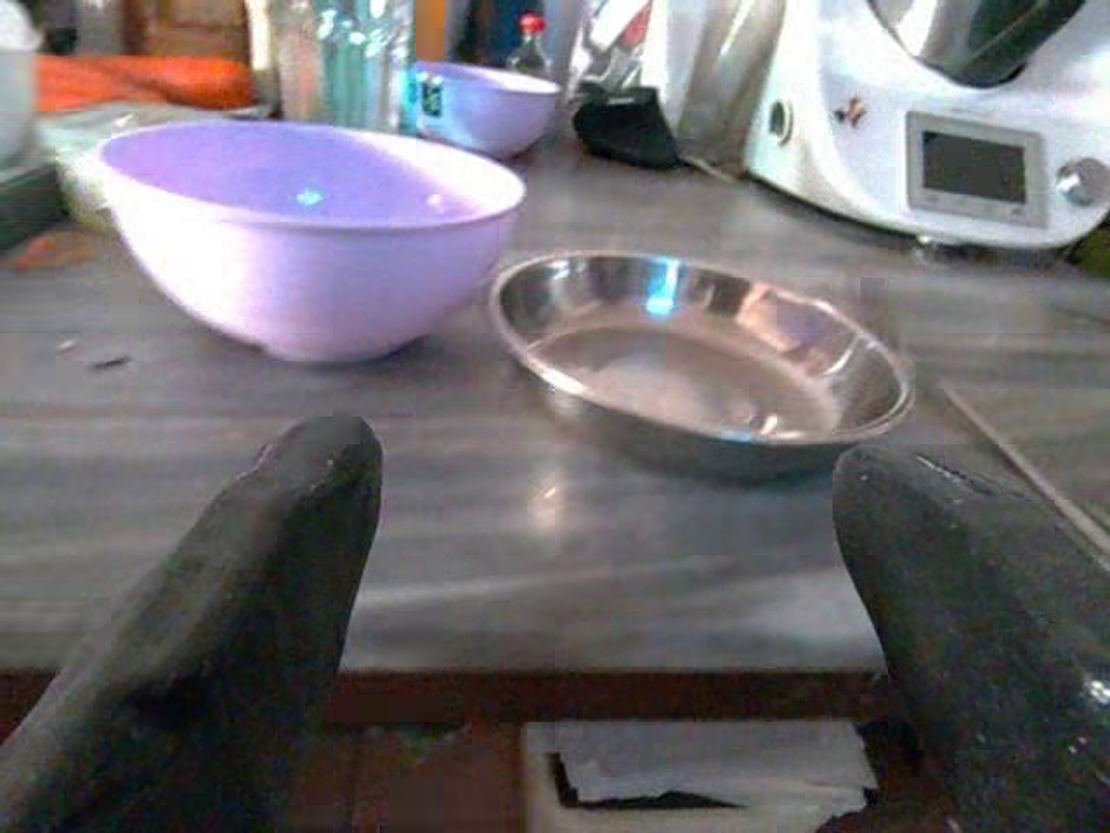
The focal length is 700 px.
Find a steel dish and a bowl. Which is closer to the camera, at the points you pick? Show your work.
Steel dish: pixel (703, 356), depth ≈ 29.4 cm
Bowl: pixel (304, 228), depth ≈ 18.5 cm
Depths: 18.5 < 29.4
Closer: bowl
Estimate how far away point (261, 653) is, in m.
0.063
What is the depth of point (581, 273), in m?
0.293
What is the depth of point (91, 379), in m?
0.224
